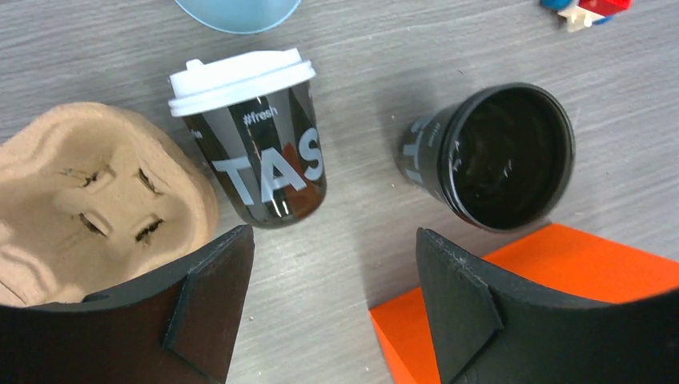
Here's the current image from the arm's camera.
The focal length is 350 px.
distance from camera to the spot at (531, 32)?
around 0.308 m

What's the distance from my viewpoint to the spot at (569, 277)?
around 0.265 m

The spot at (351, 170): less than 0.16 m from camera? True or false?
false

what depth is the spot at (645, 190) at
around 0.375 m

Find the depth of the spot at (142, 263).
around 0.196 m

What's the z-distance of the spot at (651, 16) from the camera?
around 0.337 m

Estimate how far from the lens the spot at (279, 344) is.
around 0.300 m

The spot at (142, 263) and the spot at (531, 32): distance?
around 0.358 m

